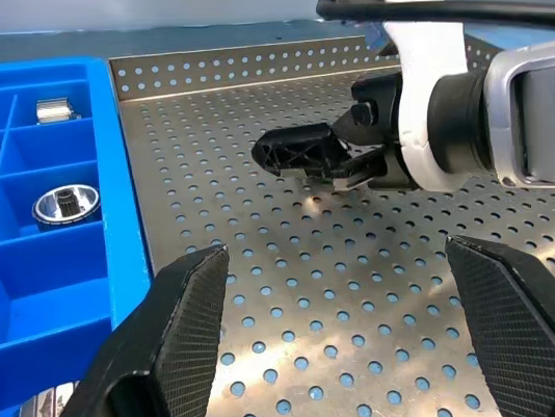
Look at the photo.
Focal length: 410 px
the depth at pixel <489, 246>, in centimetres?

roughly 8.8 cm

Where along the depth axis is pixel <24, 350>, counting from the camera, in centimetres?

roughly 14.2 cm

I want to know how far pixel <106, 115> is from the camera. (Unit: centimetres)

roughly 23.4 cm

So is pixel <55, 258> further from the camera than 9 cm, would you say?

yes

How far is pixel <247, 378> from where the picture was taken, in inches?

roughly 7.3 in

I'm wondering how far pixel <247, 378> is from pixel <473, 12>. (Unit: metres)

roughly 0.167 m

